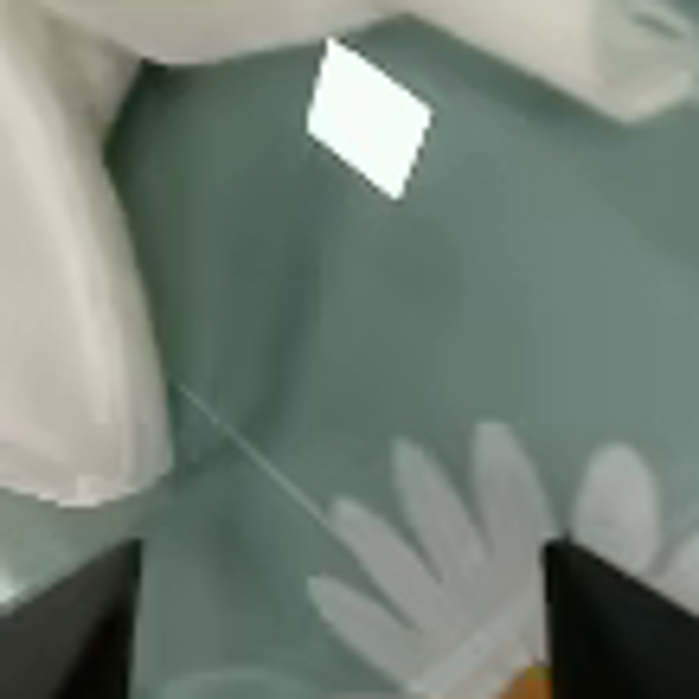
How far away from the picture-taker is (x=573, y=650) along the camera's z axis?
7.11 inches

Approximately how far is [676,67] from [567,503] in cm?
7.8

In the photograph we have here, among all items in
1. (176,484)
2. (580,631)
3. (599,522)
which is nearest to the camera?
(580,631)

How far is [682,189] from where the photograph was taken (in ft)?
0.639

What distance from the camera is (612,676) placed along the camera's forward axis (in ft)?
0.546

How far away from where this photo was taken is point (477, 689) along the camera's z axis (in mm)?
271

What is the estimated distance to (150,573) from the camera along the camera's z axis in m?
0.333

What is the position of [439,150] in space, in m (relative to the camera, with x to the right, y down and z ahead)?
(0.014, -0.030, 0.220)

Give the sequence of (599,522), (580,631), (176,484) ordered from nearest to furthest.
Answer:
1. (580,631)
2. (599,522)
3. (176,484)

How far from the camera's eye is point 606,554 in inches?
9.21

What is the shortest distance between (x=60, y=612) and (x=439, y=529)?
10.3 cm

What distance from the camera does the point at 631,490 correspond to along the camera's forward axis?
22.4 centimetres

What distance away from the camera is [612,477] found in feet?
0.741

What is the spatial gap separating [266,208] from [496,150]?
0.176 ft

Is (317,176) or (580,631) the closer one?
(580,631)

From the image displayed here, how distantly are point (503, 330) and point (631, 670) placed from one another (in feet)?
0.257

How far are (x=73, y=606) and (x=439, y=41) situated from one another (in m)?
0.097

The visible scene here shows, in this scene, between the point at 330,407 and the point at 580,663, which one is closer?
the point at 580,663

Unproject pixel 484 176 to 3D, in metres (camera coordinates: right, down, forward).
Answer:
(0.020, -0.026, 0.217)

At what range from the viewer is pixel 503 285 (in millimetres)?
224

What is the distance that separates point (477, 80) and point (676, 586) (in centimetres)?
8.3

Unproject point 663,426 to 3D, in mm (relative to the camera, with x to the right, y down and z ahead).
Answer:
(46, 11, 214)

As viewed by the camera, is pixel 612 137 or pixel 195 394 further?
pixel 195 394
